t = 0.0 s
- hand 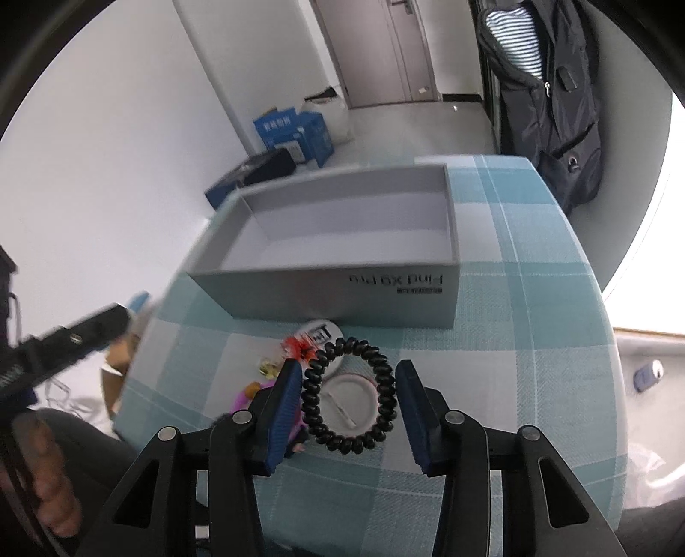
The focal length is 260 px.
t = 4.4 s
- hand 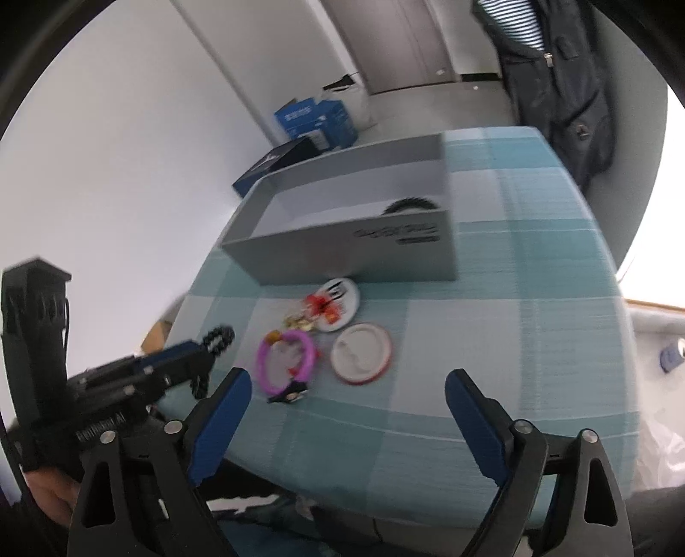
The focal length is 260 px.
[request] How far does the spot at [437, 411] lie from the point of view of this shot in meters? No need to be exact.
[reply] 0.13 m or so.
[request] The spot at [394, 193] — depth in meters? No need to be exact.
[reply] 0.23 m or so.
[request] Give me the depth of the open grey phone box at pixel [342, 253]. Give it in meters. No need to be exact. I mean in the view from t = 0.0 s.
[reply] Somewhere near 0.22 m.
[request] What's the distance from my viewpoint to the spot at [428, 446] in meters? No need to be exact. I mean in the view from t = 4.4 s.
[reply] The depth is 0.12 m.
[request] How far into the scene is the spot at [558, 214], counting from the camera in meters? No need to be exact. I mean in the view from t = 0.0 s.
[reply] About 0.18 m.
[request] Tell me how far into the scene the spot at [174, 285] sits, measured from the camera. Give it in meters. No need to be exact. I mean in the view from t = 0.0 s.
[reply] The camera is 0.28 m from the spot at [174, 285].
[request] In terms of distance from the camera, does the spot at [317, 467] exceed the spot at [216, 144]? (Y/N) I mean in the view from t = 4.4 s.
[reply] N
